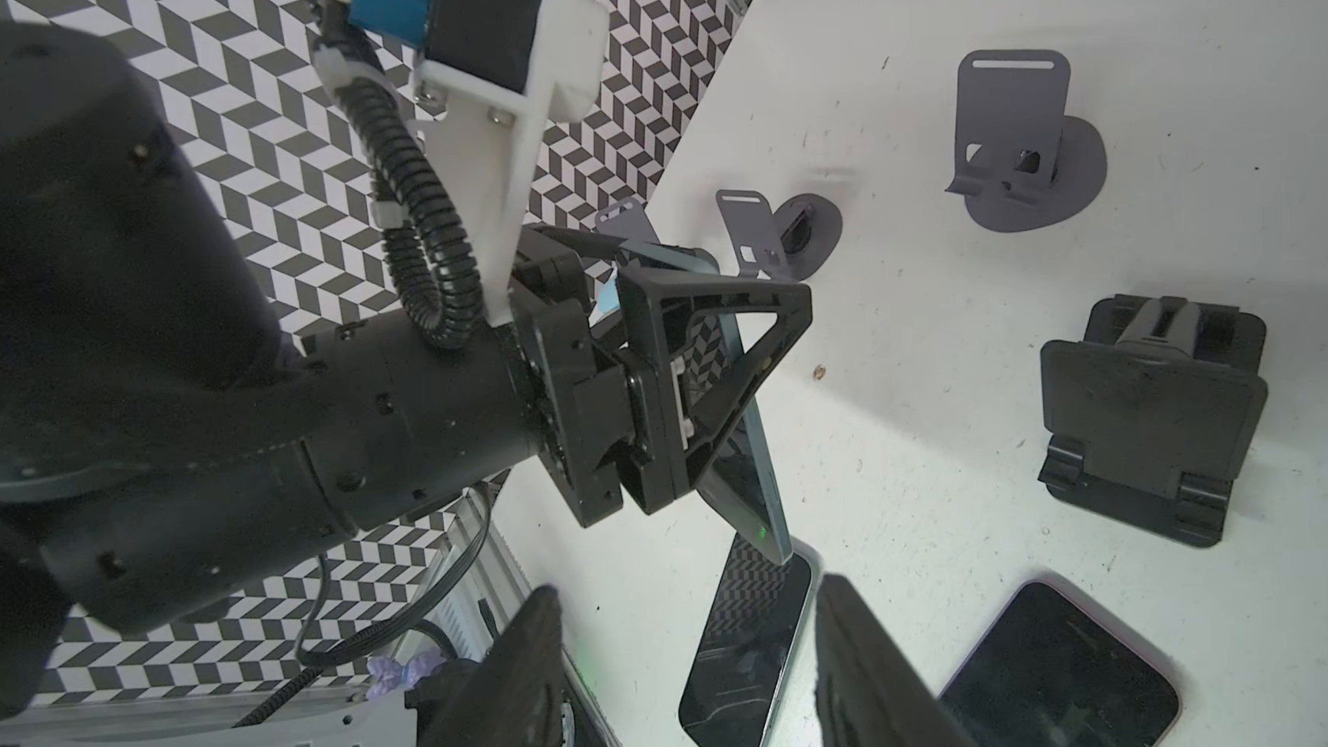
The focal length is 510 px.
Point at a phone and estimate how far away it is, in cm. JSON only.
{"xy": [764, 594], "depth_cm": 37.9}
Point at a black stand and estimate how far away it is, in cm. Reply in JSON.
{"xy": [1153, 392], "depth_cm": 20.9}
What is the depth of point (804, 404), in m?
0.41
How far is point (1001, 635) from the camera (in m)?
0.28
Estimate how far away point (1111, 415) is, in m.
0.23
